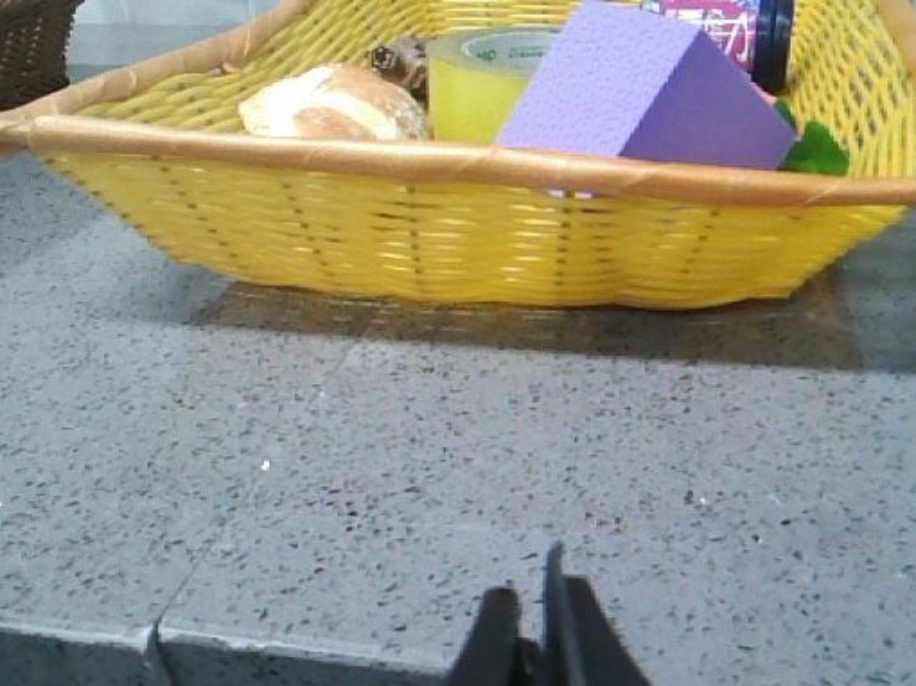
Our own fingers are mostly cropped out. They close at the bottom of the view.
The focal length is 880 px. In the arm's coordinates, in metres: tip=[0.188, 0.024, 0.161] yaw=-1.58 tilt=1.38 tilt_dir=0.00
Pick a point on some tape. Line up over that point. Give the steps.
Tape: at (482, 70)
Where the gripper would land: below the image
Error right in the image ≈ -0.020 m
Error up in the image ≈ 0.283 m
Image right, in the arm's axes = (cos(yaw), sin(yaw)) = (cos(-1.58), sin(-1.58)) = (-0.009, -1.000)
Image up, in the arm's axes = (-sin(yaw), cos(yaw)) = (1.000, -0.009)
Move = error right × image right + error up × image up = -0.020 × (-0.009, -1.000) + 0.283 × (1.000, -0.009) = (0.283, 0.017) m
Goal = tip + move = (0.188, 0.024) + (0.283, 0.017) = (0.471, 0.041) m
Length of the move = √(0.283² + 0.017²) = 0.284 m
Lined up before the move (within 0.02 m)? 0.284 ≥ 0.02, so no
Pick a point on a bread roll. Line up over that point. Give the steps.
Bread roll: at (338, 99)
Where the gripper would land: below the image
Error right in the image ≈ -0.072 m
Error up in the image ≈ 0.259 m
Image right, in the arm's axes = (cos(yaw), sin(yaw)) = (cos(-1.58), sin(-1.58)) = (-0.009, -1.000)
Image up, in the arm's axes = (-sin(yaw), cos(yaw)) = (1.000, -0.009)
Move = error right × image right + error up × image up = -0.072 × (-0.009, -1.000) + 0.259 × (1.000, -0.009) = (0.260, 0.070) m
Goal = tip + move = (0.188, 0.024) + (0.260, 0.070) = (0.448, 0.094) m
Length of the move = √(0.260² + 0.070²) = 0.269 m
Lined up before the move (within 0.02 m)? 0.269 ≥ 0.02, so no
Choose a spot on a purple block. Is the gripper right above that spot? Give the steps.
Purple block: at (638, 85)
Where the gripper would land: below the image
Error right in the image ≈ 0.031 m
Error up in the image ≈ 0.185 m
Image right, in the arm's axes = (cos(yaw), sin(yaw)) = (cos(-1.58), sin(-1.58)) = (-0.009, -1.000)
Image up, in the arm's axes = (-sin(yaw), cos(yaw)) = (1.000, -0.009)
Move = error right × image right + error up × image up = 0.031 × (-0.009, -1.000) + 0.185 × (1.000, -0.009) = (0.185, -0.033) m
Goal = tip + move = (0.188, 0.024) + (0.185, -0.033) = (0.373, -0.009) m
Length of the move = √(0.185² + (-0.033)²) = 0.188 m
Lined up (within 0.02 m)? 0.188 ≥ 0.02, so no
